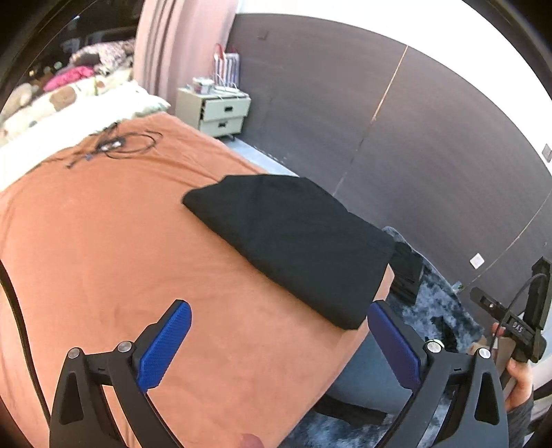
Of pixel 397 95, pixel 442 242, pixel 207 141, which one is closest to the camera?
pixel 207 141

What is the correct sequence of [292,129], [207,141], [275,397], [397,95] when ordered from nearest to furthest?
[275,397], [207,141], [397,95], [292,129]

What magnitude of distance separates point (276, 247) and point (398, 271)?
35.78 inches

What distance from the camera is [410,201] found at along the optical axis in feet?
3.351

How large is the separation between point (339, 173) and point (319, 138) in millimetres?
244

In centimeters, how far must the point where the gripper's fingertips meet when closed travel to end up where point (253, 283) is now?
19.5

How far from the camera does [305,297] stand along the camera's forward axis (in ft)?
1.032

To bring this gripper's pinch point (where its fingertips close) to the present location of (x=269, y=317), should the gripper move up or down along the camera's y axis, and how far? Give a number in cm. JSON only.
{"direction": "down", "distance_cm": 7.8}

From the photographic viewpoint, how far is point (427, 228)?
3.349 feet

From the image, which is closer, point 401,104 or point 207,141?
point 207,141

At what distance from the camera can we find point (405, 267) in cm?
101.8

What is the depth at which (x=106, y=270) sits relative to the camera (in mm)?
250

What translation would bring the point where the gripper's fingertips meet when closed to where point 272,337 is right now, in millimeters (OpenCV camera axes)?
(-8, 101, 142)

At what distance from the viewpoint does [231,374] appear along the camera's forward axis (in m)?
0.224

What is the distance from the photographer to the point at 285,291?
326 millimetres

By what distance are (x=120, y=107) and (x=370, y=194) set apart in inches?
53.76

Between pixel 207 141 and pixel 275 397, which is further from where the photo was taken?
pixel 207 141

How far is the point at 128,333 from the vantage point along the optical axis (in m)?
0.209

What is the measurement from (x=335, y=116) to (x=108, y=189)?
3.737 feet

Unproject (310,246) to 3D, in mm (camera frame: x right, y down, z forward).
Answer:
(54, 13, 359)

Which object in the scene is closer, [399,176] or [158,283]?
[158,283]

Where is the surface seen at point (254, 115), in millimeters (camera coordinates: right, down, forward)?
(-168, -878, 1331)

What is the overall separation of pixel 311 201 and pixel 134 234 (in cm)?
35.3

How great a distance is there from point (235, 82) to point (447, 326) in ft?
6.990

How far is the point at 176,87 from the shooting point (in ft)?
3.465

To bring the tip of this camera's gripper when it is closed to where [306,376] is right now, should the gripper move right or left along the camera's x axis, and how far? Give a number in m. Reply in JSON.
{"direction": "right", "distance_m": 0.038}

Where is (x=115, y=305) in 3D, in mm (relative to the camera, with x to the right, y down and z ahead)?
(-228, 93, 225)
